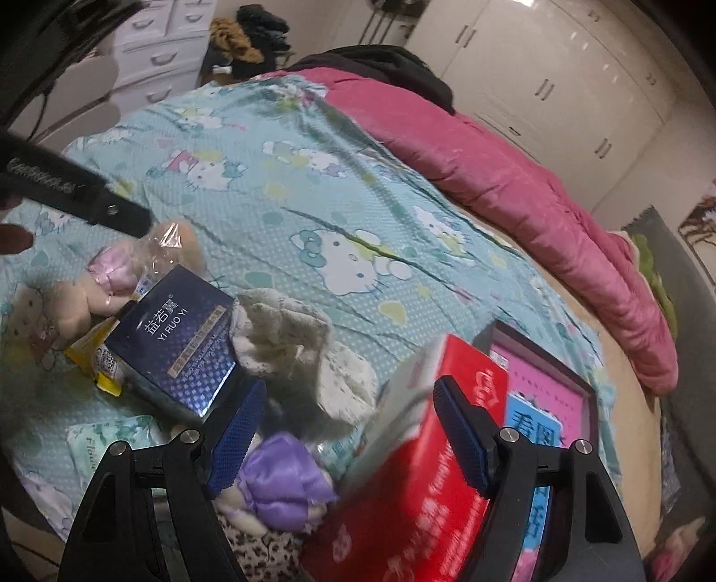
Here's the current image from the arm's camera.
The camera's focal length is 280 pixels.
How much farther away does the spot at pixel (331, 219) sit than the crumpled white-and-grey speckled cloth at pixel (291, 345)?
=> 7.0 in
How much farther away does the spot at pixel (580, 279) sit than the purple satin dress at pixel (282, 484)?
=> 13.9 in
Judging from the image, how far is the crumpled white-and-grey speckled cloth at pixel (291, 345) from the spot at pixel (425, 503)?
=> 4.1 in
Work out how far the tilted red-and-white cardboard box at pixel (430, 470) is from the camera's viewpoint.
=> 4.7 in
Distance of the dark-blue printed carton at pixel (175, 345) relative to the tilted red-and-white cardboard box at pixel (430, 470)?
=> 5.8 in
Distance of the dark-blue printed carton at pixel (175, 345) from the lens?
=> 4.9 in
